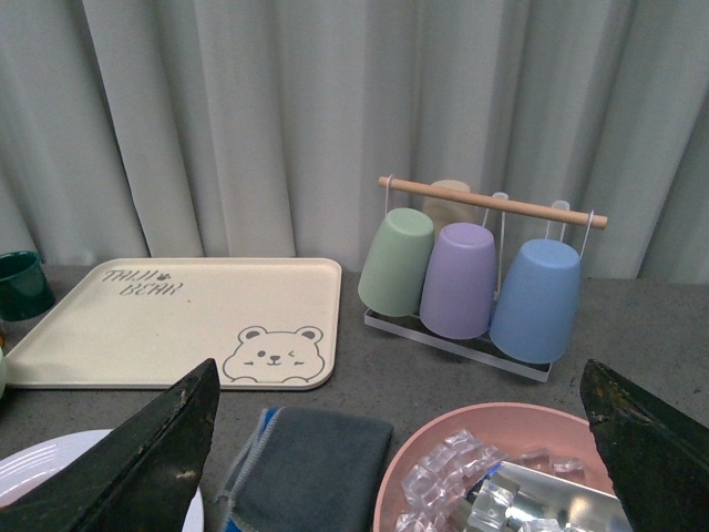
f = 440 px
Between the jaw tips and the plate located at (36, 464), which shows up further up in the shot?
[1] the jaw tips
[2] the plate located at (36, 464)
1
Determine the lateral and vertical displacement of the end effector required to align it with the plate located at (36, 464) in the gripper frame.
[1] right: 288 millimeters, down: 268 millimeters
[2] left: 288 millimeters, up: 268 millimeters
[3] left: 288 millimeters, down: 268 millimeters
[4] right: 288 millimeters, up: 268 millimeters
3
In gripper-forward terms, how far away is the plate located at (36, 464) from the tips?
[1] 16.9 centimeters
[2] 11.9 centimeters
1
